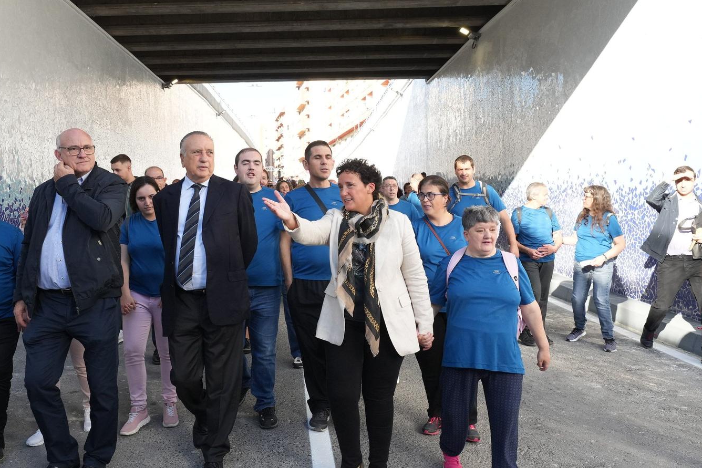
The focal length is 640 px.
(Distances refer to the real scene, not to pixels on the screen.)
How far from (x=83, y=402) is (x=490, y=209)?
3226 millimetres

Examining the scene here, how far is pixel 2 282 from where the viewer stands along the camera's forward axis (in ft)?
12.6

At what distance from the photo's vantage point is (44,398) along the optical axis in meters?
3.42

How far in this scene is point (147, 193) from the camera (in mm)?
4722

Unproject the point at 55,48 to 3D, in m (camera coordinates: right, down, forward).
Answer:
(-5.26, -3.32, 10.82)

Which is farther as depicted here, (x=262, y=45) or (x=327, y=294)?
(x=262, y=45)

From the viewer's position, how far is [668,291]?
7093mm

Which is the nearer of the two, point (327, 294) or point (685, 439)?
point (327, 294)

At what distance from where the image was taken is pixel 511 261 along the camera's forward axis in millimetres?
3717

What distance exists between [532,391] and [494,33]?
425 inches

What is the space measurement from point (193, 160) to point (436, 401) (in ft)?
7.77

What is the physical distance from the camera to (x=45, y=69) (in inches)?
408

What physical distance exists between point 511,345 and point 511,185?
35.9ft

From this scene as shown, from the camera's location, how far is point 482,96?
1582 centimetres

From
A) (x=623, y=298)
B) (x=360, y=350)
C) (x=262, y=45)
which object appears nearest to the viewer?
(x=360, y=350)

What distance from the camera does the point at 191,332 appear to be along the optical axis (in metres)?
3.74

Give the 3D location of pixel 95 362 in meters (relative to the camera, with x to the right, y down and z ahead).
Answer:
(-1.47, 0.74, 3.58)

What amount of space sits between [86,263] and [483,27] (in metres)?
13.6

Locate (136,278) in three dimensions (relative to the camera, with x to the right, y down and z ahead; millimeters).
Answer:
(-1586, 327, 4602)

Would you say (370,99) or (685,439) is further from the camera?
(370,99)

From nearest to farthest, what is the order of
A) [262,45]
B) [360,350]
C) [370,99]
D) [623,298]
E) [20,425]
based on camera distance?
[360,350], [20,425], [623,298], [262,45], [370,99]

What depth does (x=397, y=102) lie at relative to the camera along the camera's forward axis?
2865 cm

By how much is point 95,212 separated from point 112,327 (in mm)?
731
